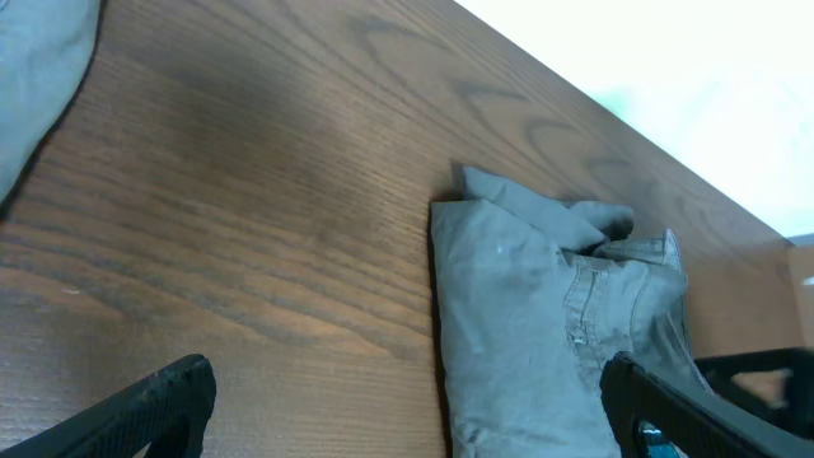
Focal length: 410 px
which way in the cam pic up or down so the jaws face the grey cloth near 46,26
=> up
